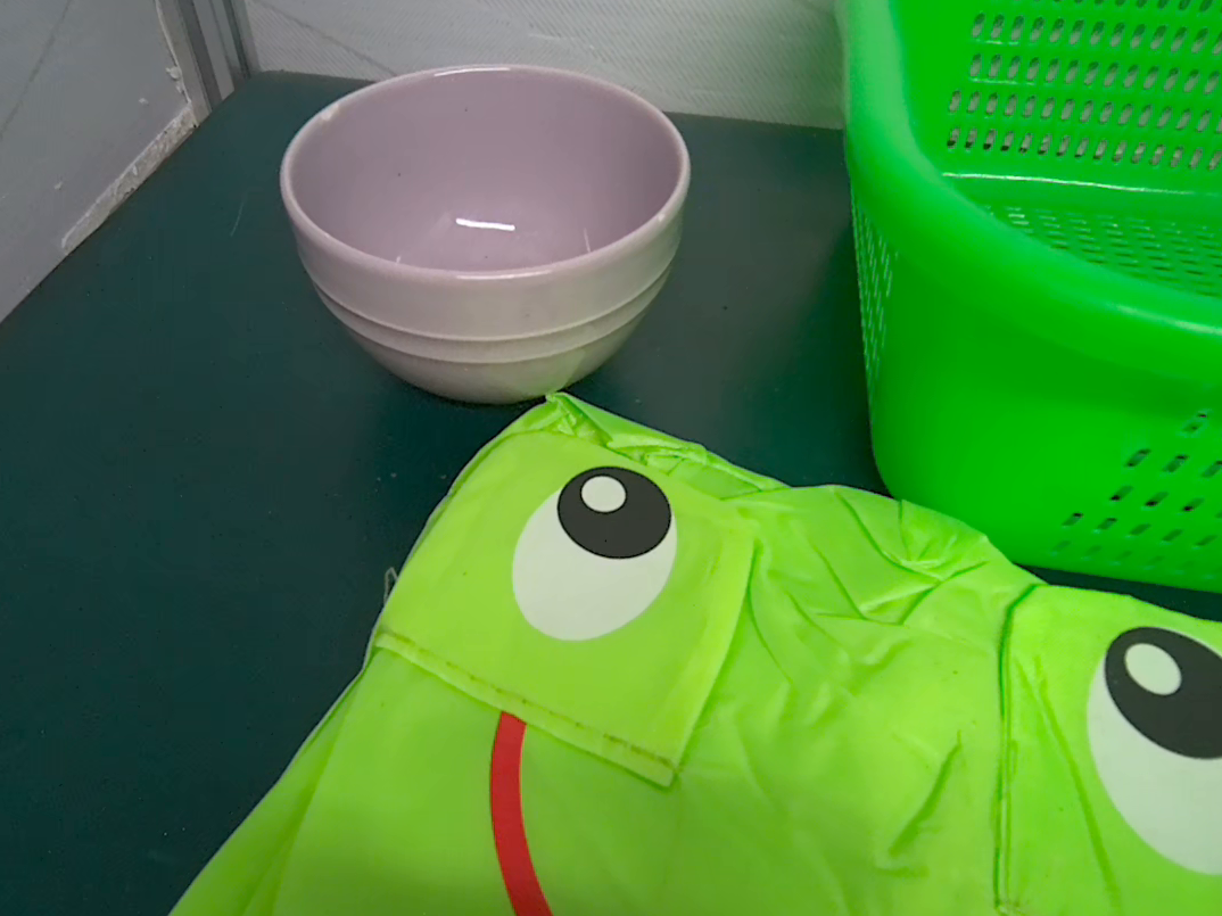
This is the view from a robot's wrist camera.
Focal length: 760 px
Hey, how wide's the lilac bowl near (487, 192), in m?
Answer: 0.098 meters
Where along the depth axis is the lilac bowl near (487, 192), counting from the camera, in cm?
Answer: 26.6 centimeters
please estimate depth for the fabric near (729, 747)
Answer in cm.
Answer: 15.8 centimeters
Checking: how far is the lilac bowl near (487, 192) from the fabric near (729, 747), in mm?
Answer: 200 millimeters
